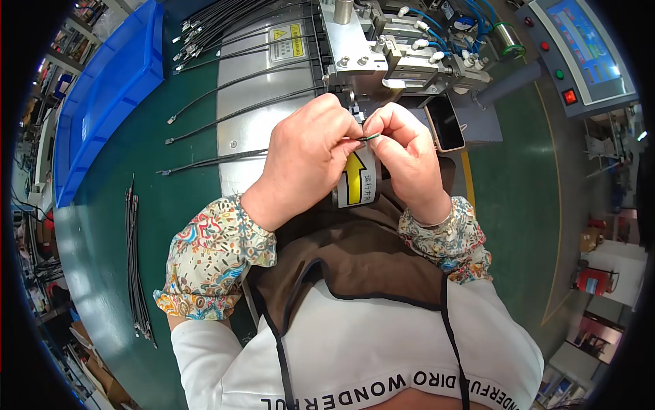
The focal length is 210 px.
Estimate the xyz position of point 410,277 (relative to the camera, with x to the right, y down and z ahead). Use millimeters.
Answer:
(84, 86, 209)

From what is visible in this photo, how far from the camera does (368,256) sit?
255 mm

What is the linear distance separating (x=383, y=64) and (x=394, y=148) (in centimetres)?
10.2

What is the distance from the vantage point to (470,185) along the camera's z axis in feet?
3.80

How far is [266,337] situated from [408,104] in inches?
18.96

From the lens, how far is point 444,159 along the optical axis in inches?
22.46

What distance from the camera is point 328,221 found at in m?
0.50

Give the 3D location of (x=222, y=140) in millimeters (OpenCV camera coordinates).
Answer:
(-156, -82, 257)

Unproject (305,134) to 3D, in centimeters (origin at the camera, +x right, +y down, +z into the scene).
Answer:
(-2.1, -4.8, 14.9)

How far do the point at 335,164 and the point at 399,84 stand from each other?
0.15 meters

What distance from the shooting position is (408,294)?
18.9 centimetres

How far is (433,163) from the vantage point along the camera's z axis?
0.584 feet

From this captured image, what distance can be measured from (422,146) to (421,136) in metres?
0.01

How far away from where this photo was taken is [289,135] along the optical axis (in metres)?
0.15

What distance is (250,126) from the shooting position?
0.26m

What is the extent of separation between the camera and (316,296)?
20.3 cm
